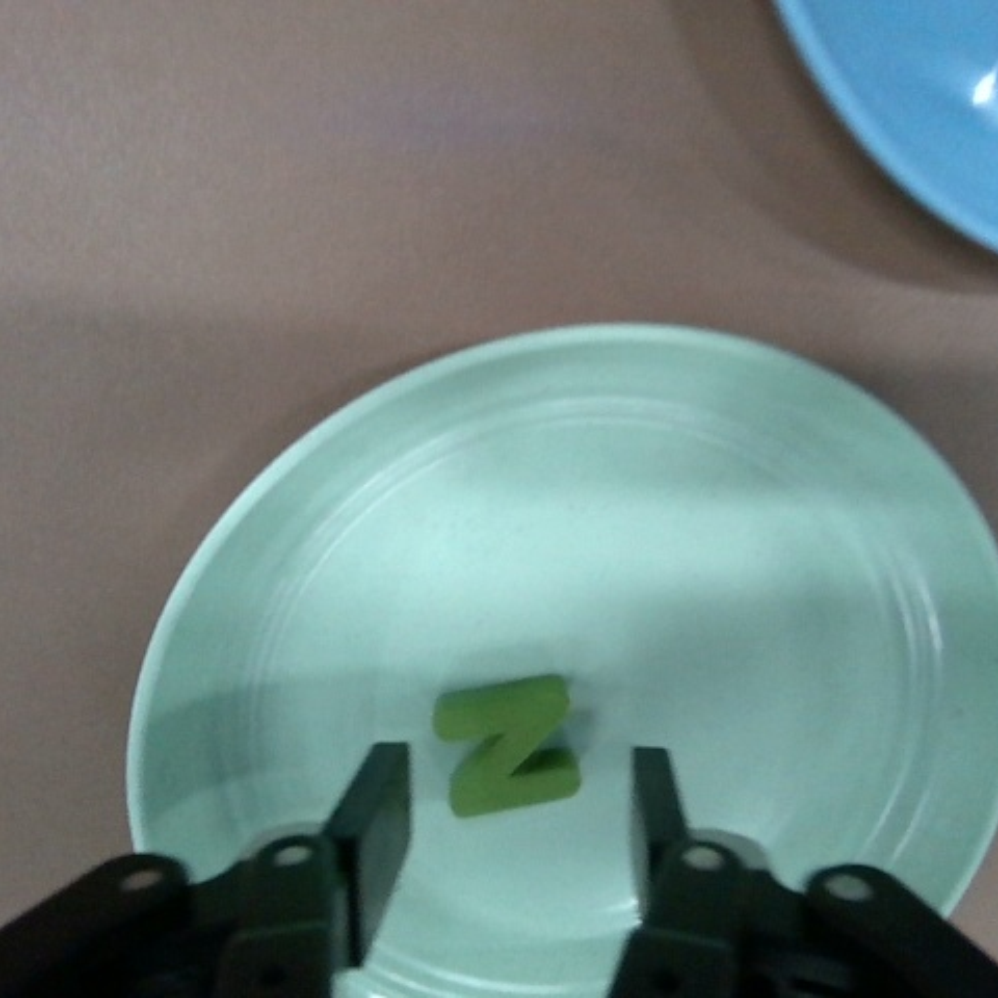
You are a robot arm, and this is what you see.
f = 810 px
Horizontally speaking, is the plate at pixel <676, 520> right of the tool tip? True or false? true
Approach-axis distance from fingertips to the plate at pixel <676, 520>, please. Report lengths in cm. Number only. 2.4
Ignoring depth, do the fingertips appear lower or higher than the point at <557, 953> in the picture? higher
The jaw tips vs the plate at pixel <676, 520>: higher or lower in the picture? lower
